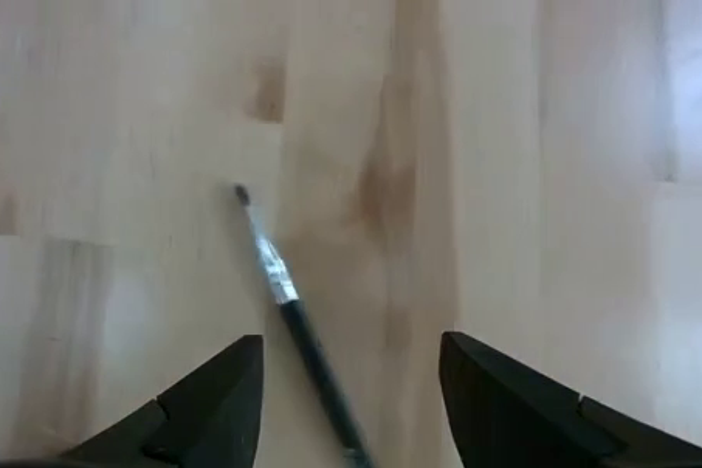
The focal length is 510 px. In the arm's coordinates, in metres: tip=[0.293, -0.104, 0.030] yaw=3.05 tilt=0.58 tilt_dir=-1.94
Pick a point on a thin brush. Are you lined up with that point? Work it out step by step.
Thin brush: pixel (278, 273)
Where the gripper would land: (323, 362)
Error right in the picture ≈ -0.014 m
Error up in the picture ≈ 0.028 m
Picture right, in the arm's axes = (cos(yaw), sin(yaw)) = (cos(3.05), sin(3.05)) = (-0.996, 0.091)
Picture up, in the arm's axes = (-sin(yaw), cos(yaw)) = (-0.091, -0.996)
Move = error right × picture right + error up × picture up = -0.014 × (-0.996, 0.091) + 0.028 × (-0.091, -0.996) = (0.011, -0.029) m
Target = tip + move = (0.293, -0.104) + (0.011, -0.029) = (0.304, -0.133) m
Distance to move = √(0.011² + (-0.029)²) = 0.031 m
Lined up (within 0.02 m)? 0.031 ≥ 0.02, so no
